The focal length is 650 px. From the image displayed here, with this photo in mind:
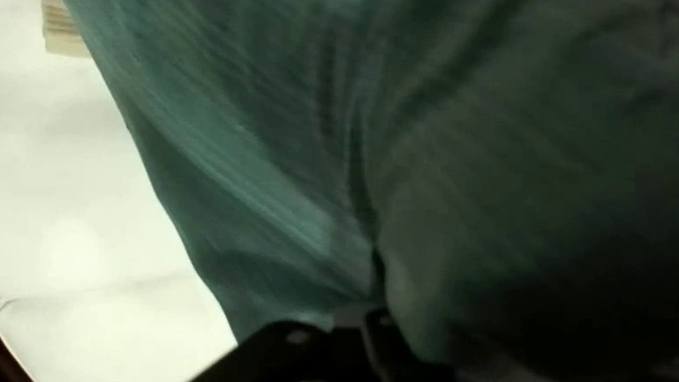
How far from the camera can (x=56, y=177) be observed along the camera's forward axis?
61.7 centimetres

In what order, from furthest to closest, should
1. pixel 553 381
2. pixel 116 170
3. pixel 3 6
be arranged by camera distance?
pixel 116 170 → pixel 3 6 → pixel 553 381

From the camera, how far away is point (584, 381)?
0.331 feet

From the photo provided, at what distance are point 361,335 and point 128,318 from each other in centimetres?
70.2

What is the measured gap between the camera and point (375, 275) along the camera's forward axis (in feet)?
0.487

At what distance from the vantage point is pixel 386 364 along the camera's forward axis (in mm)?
104

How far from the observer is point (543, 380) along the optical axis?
10.8cm

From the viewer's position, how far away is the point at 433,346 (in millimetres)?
127

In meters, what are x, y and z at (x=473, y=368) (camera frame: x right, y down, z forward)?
(0.026, 0.034, 0.123)

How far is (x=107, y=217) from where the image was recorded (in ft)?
2.169

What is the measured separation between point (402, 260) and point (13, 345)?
2.527 ft

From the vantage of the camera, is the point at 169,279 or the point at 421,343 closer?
the point at 421,343

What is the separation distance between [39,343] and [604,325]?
31.30 inches

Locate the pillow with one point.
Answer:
(240, 147)

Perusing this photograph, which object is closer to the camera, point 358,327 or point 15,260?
point 358,327

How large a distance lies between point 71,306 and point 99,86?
302mm

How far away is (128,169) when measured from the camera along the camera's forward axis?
2.065ft

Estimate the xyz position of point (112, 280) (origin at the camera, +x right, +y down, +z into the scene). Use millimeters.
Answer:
(-258, 102, 722)
